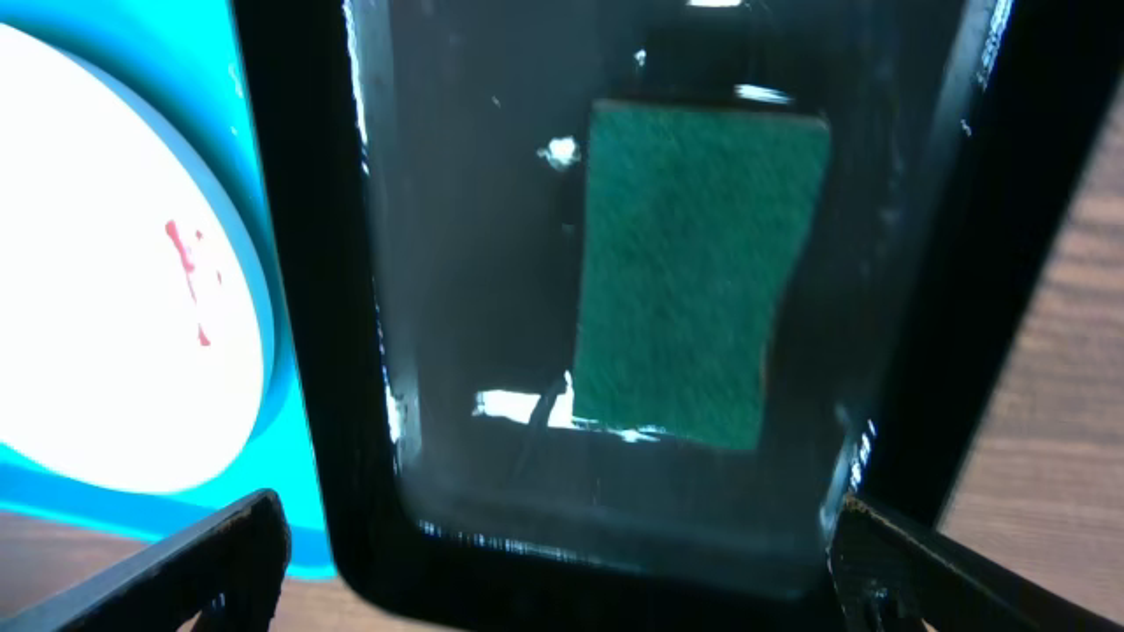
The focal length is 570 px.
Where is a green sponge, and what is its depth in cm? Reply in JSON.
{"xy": [705, 176], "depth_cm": 13.8}
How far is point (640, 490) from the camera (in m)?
0.216
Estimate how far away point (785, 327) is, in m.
0.177
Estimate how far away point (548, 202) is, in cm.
17.8
